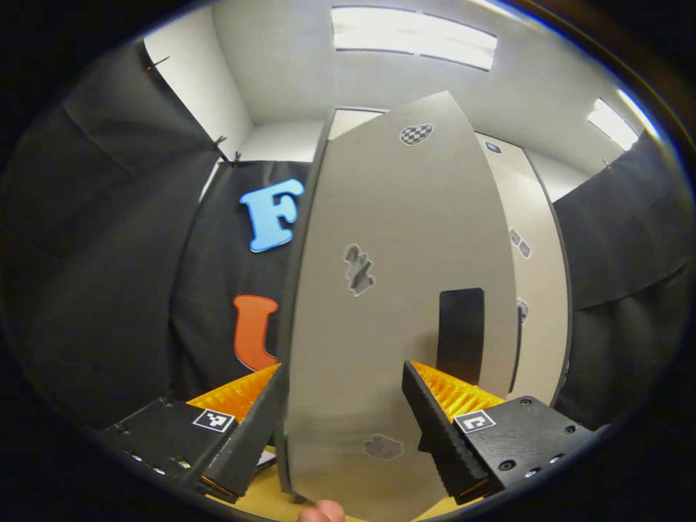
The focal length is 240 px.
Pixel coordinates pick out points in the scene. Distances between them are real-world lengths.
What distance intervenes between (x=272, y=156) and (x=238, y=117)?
575 mm

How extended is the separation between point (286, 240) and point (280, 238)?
2.5cm

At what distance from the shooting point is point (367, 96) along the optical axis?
143.1cm

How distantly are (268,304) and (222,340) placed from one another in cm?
24.0

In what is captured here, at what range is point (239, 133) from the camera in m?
1.558

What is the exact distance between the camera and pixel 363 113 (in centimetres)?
46.5

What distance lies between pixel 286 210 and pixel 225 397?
926 millimetres

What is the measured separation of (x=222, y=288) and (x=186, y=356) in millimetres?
352

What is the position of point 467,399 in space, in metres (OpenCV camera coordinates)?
(0.057, 0.075, 0.081)

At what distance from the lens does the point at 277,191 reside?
948mm

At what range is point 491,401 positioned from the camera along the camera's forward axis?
0.242 feet

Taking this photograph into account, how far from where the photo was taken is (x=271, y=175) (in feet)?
3.207

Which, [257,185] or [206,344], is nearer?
[206,344]

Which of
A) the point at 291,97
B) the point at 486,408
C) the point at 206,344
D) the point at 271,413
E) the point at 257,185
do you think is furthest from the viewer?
the point at 291,97

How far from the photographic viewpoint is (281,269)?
83.9 centimetres

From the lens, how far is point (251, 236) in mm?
876

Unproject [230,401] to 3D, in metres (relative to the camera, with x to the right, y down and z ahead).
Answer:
(-0.056, 0.075, 0.080)

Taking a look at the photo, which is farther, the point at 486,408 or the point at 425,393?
the point at 425,393

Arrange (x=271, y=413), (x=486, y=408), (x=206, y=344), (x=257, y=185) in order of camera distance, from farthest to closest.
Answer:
(x=257, y=185) → (x=206, y=344) → (x=271, y=413) → (x=486, y=408)

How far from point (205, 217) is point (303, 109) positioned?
4.936 ft

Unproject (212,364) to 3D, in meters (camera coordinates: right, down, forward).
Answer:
(-0.507, 0.433, 0.675)

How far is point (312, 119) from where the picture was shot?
1.723 metres

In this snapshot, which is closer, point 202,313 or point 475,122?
point 202,313
